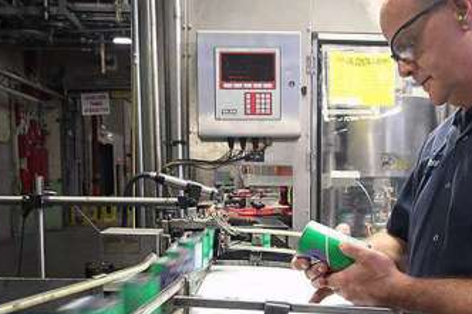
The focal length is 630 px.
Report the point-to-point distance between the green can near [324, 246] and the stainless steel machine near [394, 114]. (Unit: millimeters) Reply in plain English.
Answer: It comes to 1306 mm.
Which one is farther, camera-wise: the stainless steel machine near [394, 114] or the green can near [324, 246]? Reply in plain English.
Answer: The stainless steel machine sits farther back.
